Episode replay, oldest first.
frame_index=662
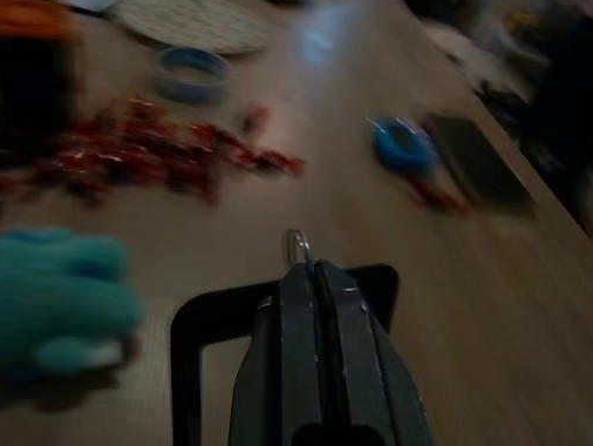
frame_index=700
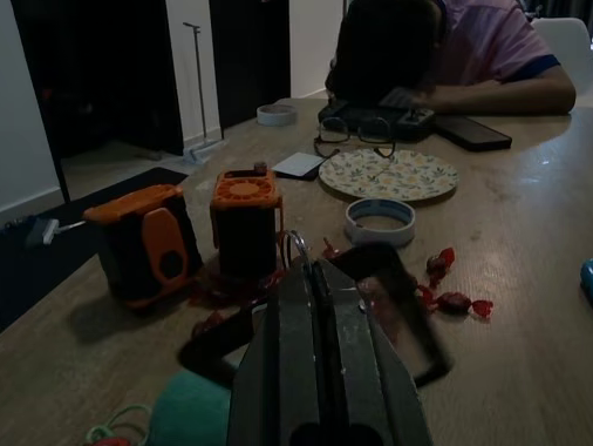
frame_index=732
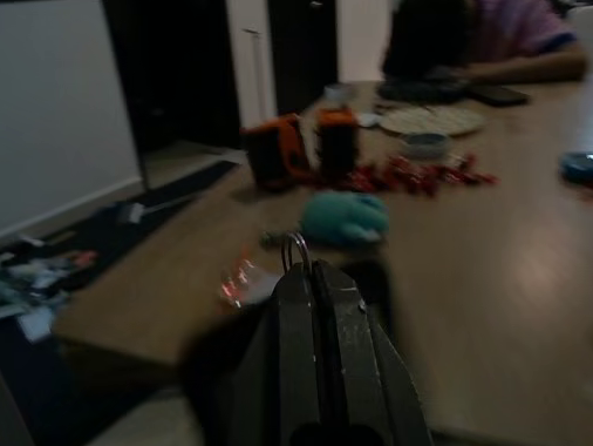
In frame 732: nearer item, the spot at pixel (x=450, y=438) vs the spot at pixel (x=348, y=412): spot at pixel (x=348, y=412)
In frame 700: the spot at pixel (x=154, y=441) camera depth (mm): 278
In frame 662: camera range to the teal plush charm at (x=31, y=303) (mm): 220
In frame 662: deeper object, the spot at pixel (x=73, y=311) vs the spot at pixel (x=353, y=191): spot at pixel (x=353, y=191)
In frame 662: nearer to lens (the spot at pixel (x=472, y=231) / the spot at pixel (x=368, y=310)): spot at pixel (x=368, y=310)
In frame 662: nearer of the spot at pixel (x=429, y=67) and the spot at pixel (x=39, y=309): spot at pixel (x=39, y=309)
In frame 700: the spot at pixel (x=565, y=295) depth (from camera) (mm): 439
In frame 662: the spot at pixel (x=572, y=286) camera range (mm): 413
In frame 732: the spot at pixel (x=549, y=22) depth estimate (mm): 1133
